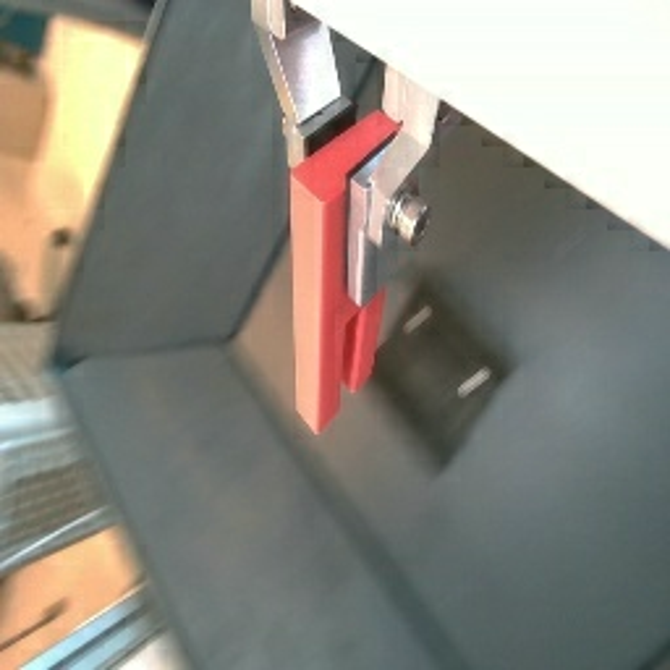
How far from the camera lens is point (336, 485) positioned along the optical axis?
1.652 feet

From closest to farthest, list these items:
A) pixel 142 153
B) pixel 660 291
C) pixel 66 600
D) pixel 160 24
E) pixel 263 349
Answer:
pixel 660 291
pixel 160 24
pixel 142 153
pixel 263 349
pixel 66 600

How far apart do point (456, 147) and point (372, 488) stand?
301 mm

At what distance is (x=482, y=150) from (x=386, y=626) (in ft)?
1.298

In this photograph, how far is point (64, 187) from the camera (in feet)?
6.266

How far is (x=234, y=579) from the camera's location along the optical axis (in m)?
0.455

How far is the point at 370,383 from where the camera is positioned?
481 millimetres

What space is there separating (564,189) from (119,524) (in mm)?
546

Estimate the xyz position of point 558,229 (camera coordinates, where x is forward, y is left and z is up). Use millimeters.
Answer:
(388, -221, 76)

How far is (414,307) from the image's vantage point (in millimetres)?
447

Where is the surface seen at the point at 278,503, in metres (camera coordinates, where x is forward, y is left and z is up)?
(0.492, 0.059, -0.153)

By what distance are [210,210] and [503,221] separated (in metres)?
0.339

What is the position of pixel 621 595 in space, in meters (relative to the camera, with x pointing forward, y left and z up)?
(0.366, -0.266, -0.177)

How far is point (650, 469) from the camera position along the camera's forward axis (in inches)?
14.00

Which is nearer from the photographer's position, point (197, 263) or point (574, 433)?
point (574, 433)

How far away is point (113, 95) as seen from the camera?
171.5 cm

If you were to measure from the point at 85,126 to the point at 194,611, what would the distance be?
191.4 centimetres

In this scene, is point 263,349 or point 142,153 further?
point 263,349

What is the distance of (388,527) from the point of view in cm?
47.2

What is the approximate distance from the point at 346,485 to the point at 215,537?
160mm

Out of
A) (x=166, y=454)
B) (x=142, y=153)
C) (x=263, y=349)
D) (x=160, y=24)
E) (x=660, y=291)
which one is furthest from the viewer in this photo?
(x=263, y=349)

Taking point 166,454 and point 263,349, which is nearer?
point 166,454

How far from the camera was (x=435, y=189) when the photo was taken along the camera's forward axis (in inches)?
17.41
